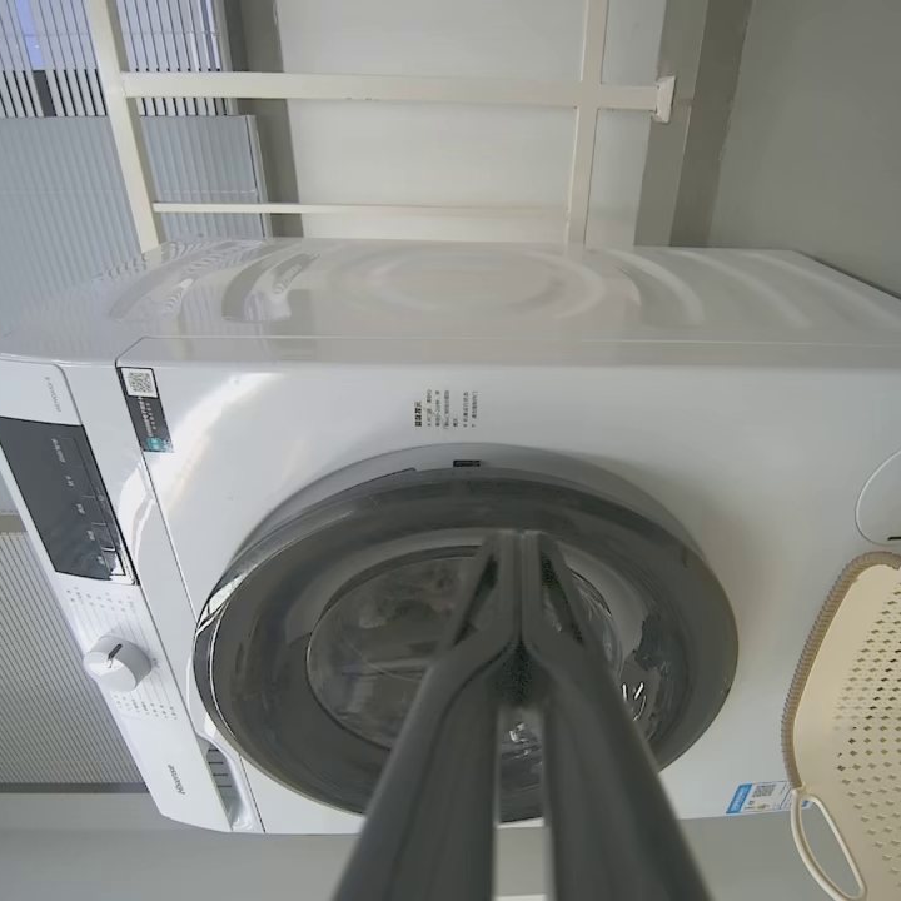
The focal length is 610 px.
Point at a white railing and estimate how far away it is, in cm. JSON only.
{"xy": [582, 95], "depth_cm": 94.1}
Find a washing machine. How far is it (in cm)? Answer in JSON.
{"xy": [282, 411], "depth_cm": 41.7}
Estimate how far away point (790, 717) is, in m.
0.558
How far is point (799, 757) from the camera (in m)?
0.557
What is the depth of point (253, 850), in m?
1.581
